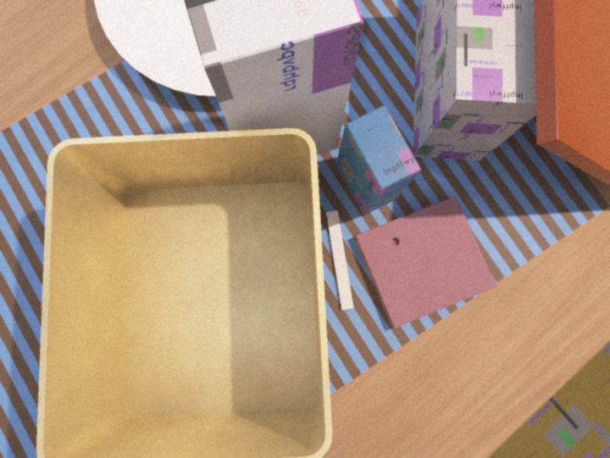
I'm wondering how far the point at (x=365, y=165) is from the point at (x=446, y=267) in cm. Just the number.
10.7
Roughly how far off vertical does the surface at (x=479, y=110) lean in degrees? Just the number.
0
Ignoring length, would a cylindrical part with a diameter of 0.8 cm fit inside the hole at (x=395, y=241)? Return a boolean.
false
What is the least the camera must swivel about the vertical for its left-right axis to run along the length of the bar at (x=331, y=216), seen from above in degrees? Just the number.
82
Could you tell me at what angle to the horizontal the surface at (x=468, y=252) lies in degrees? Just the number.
0
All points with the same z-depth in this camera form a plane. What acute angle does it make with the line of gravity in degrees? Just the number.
81
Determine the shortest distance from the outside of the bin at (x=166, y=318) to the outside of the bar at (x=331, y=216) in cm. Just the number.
0.9
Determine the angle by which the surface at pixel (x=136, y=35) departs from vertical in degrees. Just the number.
60
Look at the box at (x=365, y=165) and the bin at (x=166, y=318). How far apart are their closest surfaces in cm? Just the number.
2.6
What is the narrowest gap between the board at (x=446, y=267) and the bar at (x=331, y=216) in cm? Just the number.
0.9
